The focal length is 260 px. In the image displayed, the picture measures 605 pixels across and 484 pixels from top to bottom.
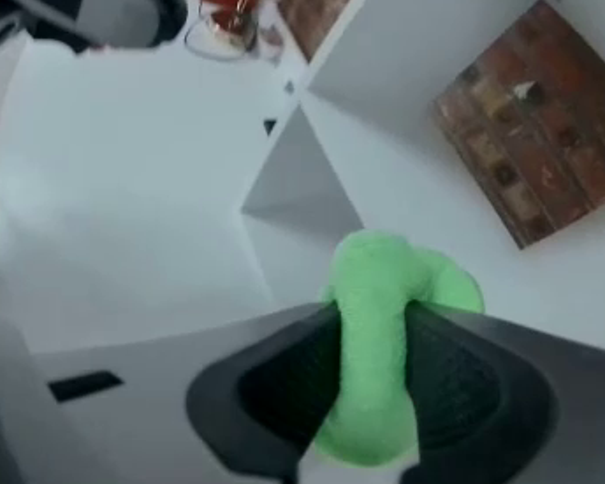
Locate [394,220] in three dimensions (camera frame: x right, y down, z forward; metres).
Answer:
(0.075, -0.016, 0.210)

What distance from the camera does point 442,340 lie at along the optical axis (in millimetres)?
78

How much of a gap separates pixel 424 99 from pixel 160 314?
0.458 metres

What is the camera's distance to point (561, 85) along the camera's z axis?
21.2 centimetres

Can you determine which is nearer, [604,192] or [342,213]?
[604,192]

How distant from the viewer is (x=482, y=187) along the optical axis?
37.2cm

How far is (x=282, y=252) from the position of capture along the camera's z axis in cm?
43.1

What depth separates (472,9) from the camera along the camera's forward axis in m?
0.160

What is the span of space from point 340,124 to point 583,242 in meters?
0.267

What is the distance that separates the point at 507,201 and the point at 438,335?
397mm

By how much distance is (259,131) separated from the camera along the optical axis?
0.528 m

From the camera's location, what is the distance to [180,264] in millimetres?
378

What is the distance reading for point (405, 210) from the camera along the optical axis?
0.222 m

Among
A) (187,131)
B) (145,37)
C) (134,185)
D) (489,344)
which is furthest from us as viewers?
(187,131)

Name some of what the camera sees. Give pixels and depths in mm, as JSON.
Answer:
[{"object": "cloth", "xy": [373, 342], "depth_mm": 97}]

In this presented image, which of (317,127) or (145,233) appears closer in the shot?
(317,127)

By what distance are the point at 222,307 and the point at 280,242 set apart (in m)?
0.129

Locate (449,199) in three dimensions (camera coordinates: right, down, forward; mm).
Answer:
(161, -42, 263)
